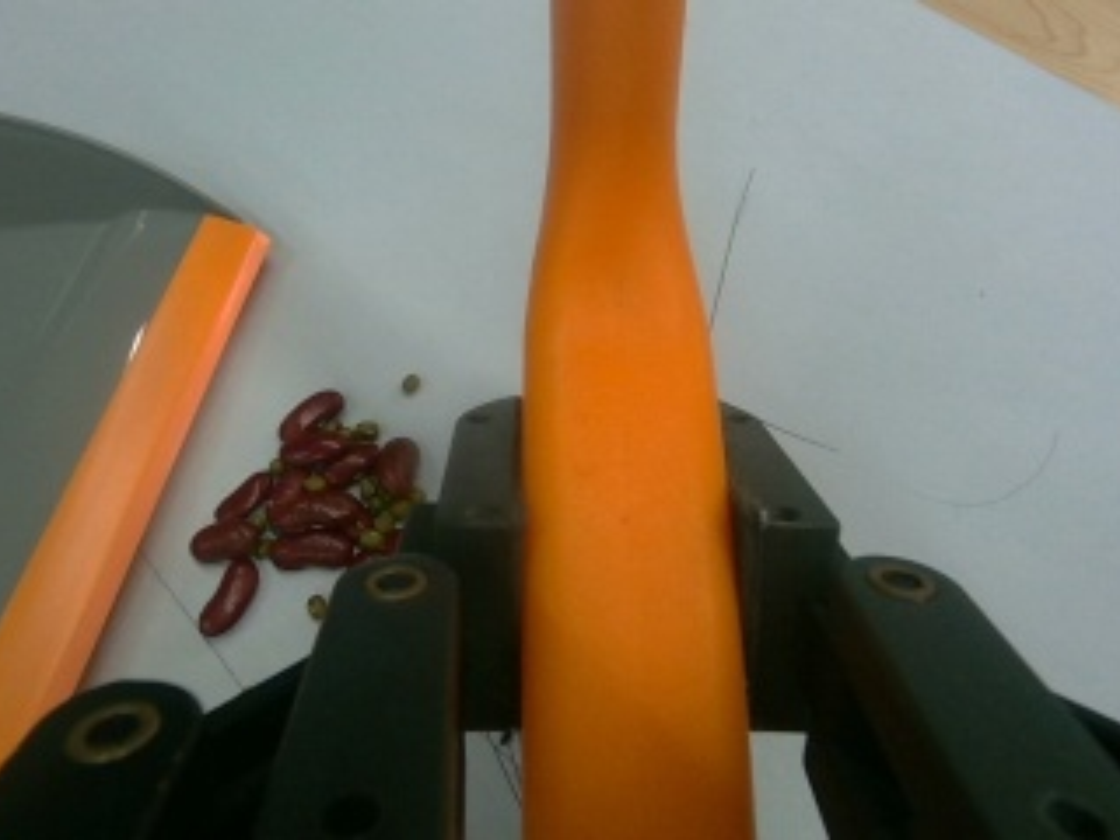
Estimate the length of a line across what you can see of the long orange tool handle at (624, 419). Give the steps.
True size ≈ 2.3 cm
Edges: (524, 423), (720, 416)
Apparent size = √((720 - 524)² + (423 - 416)²) = 196 px
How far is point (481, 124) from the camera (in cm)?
23.0
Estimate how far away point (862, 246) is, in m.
0.21
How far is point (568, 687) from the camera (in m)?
0.07
